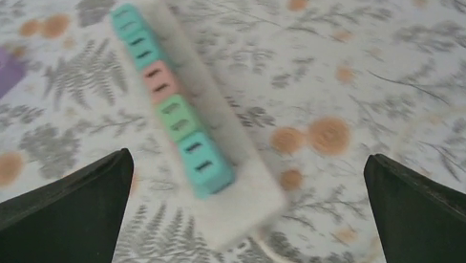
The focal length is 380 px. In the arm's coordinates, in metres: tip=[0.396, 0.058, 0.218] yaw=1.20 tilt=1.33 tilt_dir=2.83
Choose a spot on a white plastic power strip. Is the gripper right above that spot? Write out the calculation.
White plastic power strip: pixel (234, 213)
Where the gripper would land: (302, 233)
Gap right in the image ≈ -0.053 m
Gap up in the image ≈ 0.014 m
Image right, in the arm's axes = (cos(yaw), sin(yaw)) = (cos(1.20), sin(1.20)) = (0.362, 0.932)
Image up, in the arm's axes = (-sin(yaw), cos(yaw)) = (-0.932, 0.362)
Move = gap right * image right + gap up * image up = -0.053 * (0.362, 0.932) + 0.014 * (-0.932, 0.362) = (-0.032, -0.044) m
Goal = tip + move = (0.396, 0.058) + (-0.032, -0.044) = (0.364, 0.014) m
Length of the move = sqrt((-0.032)^2 + (-0.044)^2) = 0.054 m
Lined up (within 0.02 m)? 0.054 >= 0.02, so no
